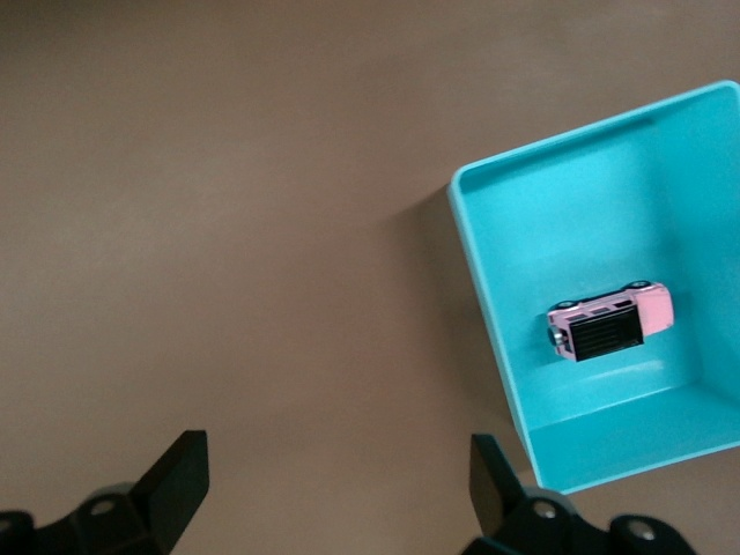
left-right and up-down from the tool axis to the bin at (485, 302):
12.1 cm to the right / 0.6 cm up
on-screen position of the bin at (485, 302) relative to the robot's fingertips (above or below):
above
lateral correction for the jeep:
24.6 cm to the right
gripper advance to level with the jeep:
27.1 cm
